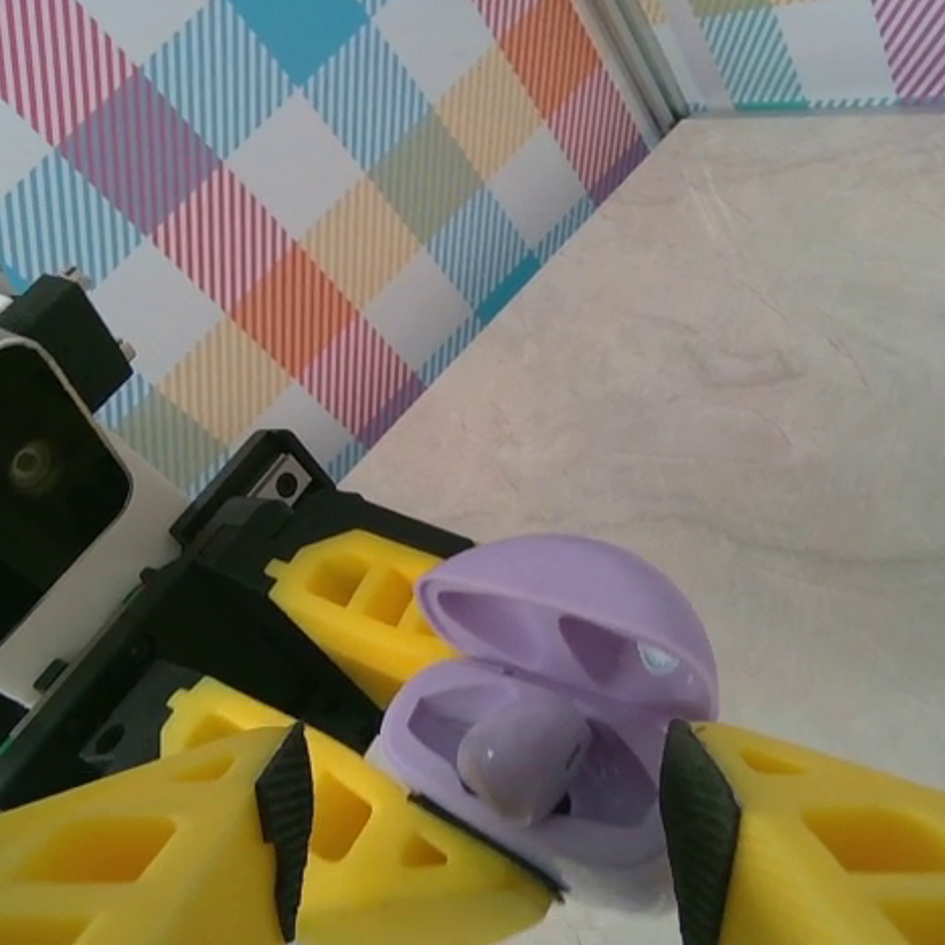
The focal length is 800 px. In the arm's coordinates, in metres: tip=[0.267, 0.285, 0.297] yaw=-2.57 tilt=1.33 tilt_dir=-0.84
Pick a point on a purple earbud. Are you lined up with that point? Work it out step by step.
Purple earbud: at (519, 757)
Going straight down, the gripper lands at: (532, 802)
Offset right in the picture ~ 0.000 m
Offset up in the picture ~ 0.005 m
Picture right, in the arm's axes = (cos(yaw), sin(yaw)) = (cos(-2.57), sin(-2.57)) = (-0.841, -0.541)
Picture up, in the arm's axes = (-sin(yaw), cos(yaw)) = (0.541, -0.841)
Move = offset right * picture right + offset up * picture up = 0.000 * (-0.841, -0.541) + 0.005 * (0.541, -0.841) = (0.003, -0.004) m
New position = tip + move = (0.267, 0.285) + (0.003, -0.004) = (0.270, 0.281) m
Distance to move = sqrt(0.003**2 + (-0.004)**2) = 0.005 m
Lined up (within 0.02 m)? 0.005 < 0.02, so yes
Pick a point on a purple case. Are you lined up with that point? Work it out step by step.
Purple case: at (569, 616)
Going straight down, the gripper lands at: (532, 802)
Offset right in the picture ~ 0.010 m
Offset up in the picture ~ 0.021 m
Picture right, in the arm's axes = (cos(yaw), sin(yaw)) = (cos(-2.57), sin(-2.57)) = (-0.841, -0.541)
Picture up, in the arm's axes = (-sin(yaw), cos(yaw)) = (0.541, -0.841)
Move = offset right * picture right + offset up * picture up = 0.010 * (-0.841, -0.541) + 0.021 * (0.541, -0.841) = (0.003, -0.023) m
New position = tip + move = (0.267, 0.285) + (0.003, -0.023) = (0.270, 0.262) m
Distance to move = sqrt(0.003**2 + (-0.023)**2) = 0.023 m
Lined up (within 0.02 m)? 0.023 >= 0.02, so no
